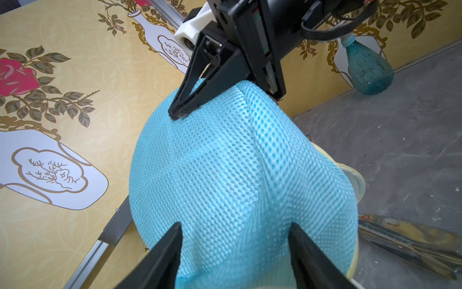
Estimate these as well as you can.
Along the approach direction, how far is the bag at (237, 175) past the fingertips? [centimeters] The bag at (237, 175): 2.0 centimeters.
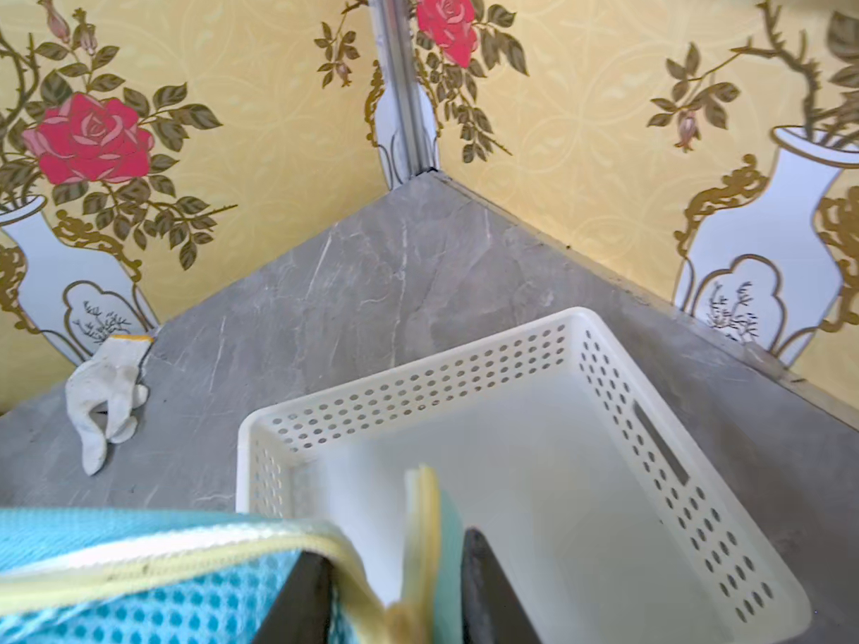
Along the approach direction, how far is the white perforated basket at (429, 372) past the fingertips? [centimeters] The white perforated basket at (429, 372): 31.3 centimeters.
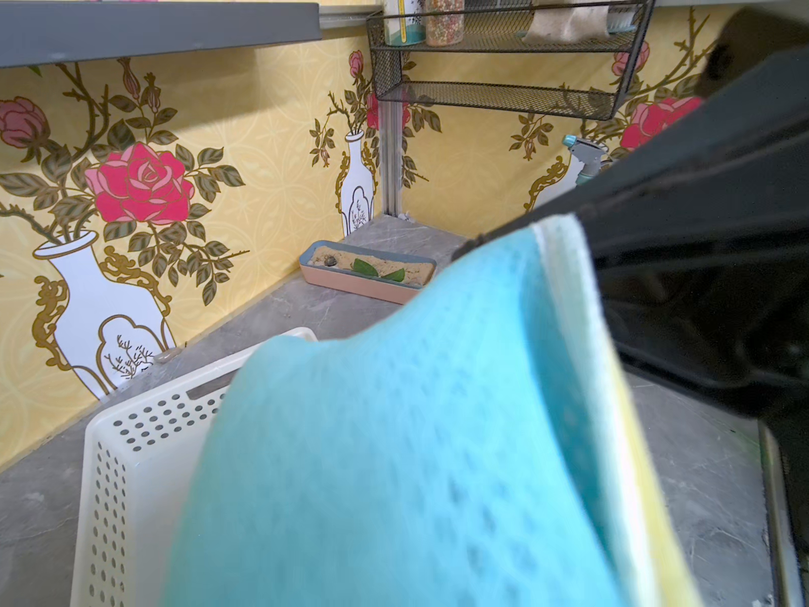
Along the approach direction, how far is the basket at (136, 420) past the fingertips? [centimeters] The basket at (136, 420): 22.3 centimeters.
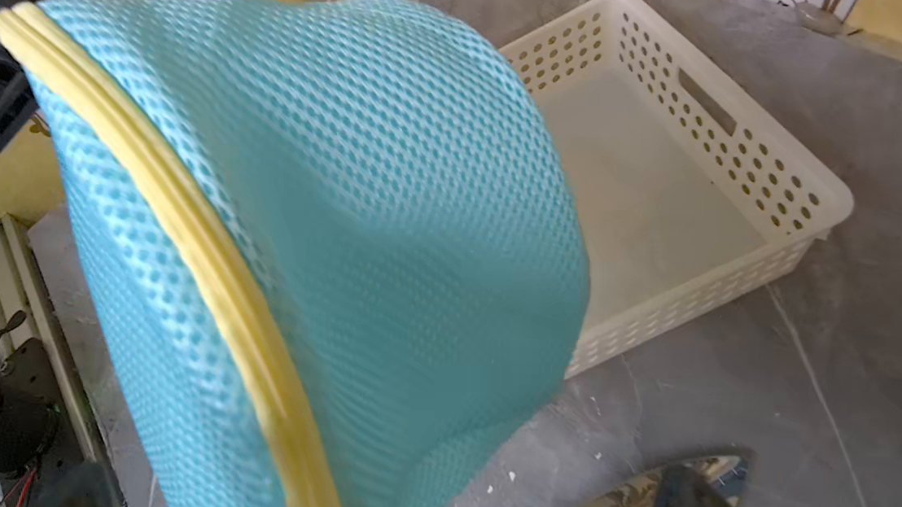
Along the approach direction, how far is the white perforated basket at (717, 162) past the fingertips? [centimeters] The white perforated basket at (717, 162): 33.9 centimeters.
